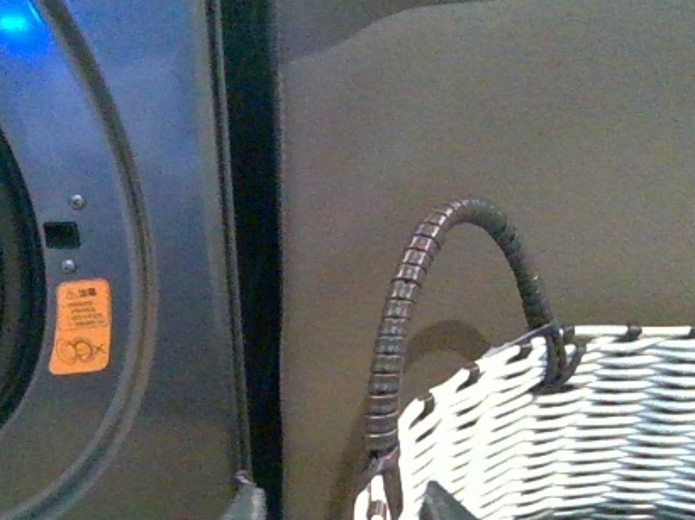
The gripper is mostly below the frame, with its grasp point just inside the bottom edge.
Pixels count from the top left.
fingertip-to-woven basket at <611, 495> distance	34.5 cm
